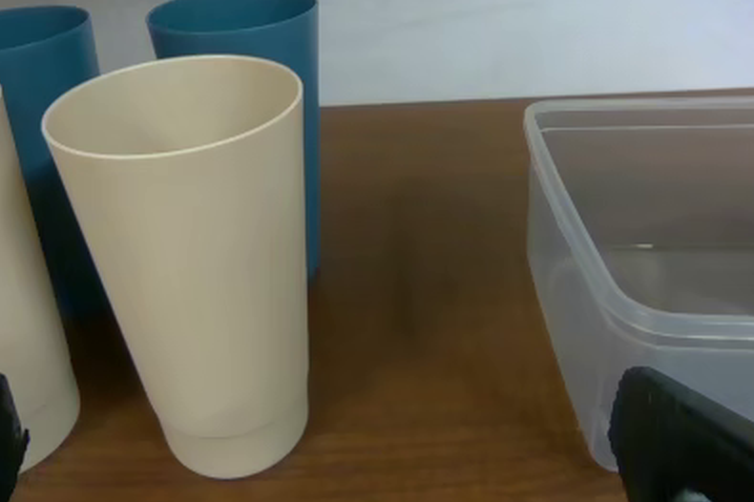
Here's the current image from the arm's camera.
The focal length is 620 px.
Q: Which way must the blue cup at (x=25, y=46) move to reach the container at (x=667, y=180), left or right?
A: right
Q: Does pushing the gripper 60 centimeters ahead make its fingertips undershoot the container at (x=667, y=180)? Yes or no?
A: no
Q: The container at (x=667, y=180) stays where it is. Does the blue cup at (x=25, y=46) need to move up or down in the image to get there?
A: down
